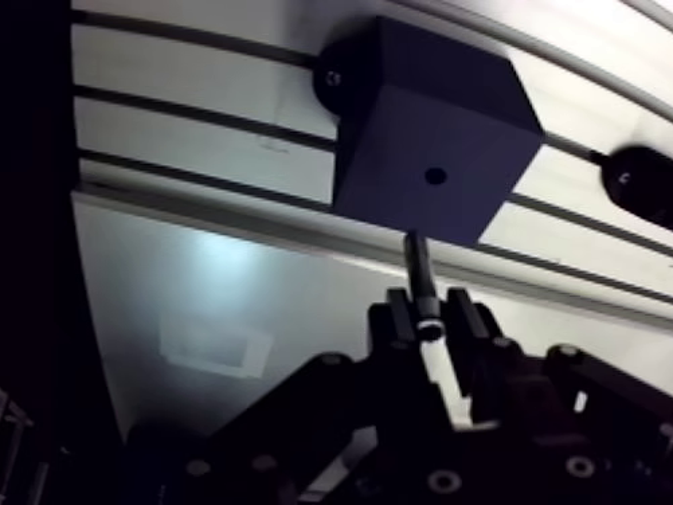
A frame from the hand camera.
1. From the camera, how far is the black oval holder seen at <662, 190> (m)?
0.276 m.
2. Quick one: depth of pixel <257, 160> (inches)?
12.1 in.
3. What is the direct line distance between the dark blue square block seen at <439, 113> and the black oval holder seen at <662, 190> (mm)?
182 mm.
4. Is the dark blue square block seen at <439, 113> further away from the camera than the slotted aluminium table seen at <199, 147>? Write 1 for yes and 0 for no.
0
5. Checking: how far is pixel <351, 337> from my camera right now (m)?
0.430 m.
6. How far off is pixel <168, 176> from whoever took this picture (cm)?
32.2 cm.
